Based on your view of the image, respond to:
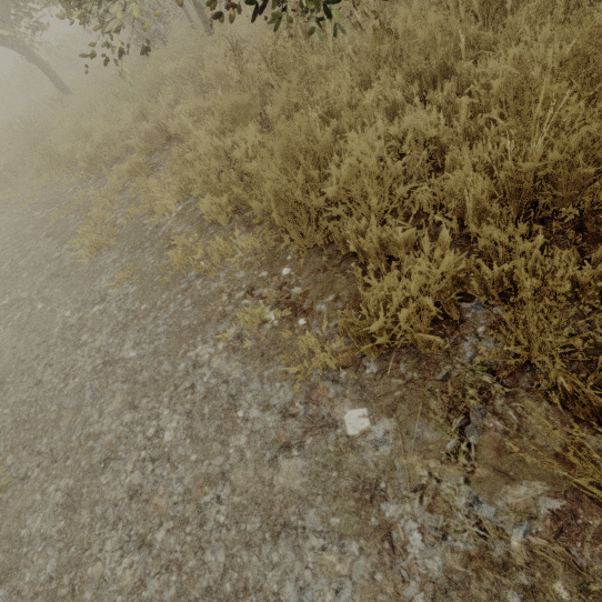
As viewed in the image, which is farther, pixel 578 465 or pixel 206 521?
pixel 206 521

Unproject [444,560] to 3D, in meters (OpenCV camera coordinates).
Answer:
(0.59, 1.07, 1.42)

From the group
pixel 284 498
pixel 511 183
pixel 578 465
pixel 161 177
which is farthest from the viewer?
pixel 161 177

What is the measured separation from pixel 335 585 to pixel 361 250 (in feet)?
6.46

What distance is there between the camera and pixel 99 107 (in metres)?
8.63

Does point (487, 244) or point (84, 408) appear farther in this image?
point (84, 408)

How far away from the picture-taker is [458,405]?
178 centimetres

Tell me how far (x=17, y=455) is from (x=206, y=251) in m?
2.40

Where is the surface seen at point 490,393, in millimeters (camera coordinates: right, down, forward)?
(941, 465, 1760)

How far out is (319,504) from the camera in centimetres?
173

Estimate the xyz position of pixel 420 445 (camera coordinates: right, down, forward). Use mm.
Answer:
(589, 719, 1728)

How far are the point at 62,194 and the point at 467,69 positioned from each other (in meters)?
7.32

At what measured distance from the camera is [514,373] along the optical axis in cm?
178

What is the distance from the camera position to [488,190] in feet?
7.19

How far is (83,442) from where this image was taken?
2.63 meters

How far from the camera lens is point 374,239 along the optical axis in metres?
2.52

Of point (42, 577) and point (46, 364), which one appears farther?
point (46, 364)

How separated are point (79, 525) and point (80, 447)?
1.98 feet

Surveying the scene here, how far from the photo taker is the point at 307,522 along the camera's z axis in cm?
170

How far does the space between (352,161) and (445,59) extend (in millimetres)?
1906

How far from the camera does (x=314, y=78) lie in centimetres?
457

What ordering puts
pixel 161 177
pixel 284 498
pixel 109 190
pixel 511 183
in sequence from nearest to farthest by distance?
pixel 284 498, pixel 511 183, pixel 161 177, pixel 109 190

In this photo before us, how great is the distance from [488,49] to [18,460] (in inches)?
218
